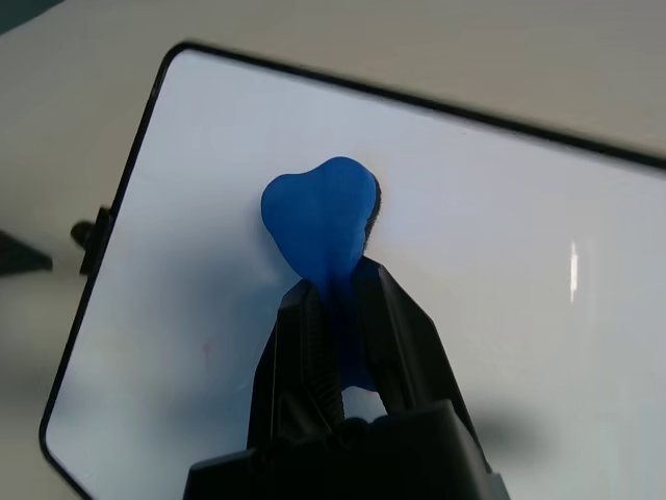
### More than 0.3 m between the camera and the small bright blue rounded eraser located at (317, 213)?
no

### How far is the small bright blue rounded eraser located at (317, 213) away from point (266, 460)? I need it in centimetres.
8.0 cm

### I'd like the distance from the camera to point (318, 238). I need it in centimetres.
Around 13.0 cm.

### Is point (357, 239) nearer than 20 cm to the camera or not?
yes

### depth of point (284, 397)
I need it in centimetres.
It's roughly 8.4 cm from the lens.

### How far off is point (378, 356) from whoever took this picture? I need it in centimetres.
Estimated at 8.4 cm.

